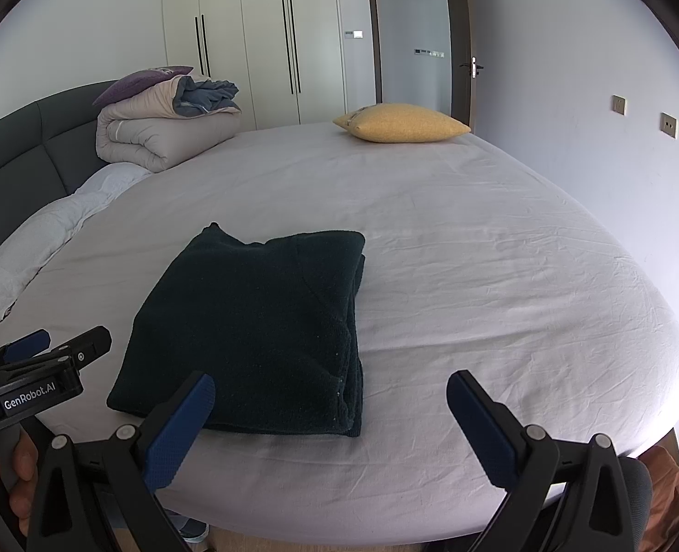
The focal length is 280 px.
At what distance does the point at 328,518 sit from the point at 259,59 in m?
2.806

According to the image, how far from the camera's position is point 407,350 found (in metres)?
0.247

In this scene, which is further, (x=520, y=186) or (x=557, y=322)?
(x=520, y=186)

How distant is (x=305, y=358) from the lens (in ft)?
0.768

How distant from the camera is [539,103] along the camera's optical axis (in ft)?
5.008

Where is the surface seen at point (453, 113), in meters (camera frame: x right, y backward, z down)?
(1.325, -2.719, -1.892)

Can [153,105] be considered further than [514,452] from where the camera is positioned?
Yes

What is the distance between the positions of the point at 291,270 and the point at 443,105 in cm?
426.3

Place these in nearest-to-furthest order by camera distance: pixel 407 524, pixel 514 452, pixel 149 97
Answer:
pixel 514 452
pixel 407 524
pixel 149 97

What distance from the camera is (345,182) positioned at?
0.594 m

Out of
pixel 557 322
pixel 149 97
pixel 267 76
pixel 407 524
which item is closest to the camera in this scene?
pixel 407 524

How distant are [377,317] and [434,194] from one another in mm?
339

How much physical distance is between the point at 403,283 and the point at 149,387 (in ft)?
0.968

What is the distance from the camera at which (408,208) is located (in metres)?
0.467

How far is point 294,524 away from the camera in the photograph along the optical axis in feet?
0.450

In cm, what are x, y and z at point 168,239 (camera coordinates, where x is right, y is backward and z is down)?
(-34.4, -49.6, -7.7)

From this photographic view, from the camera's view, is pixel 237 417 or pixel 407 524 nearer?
pixel 407 524

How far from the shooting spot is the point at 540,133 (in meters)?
1.651

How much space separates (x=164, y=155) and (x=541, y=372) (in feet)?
4.740

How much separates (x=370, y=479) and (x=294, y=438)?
0.067 m

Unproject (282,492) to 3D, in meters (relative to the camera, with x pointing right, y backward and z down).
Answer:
(-0.040, -0.157, 0.154)

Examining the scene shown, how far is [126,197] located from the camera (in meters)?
0.833

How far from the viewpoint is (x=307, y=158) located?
0.799m
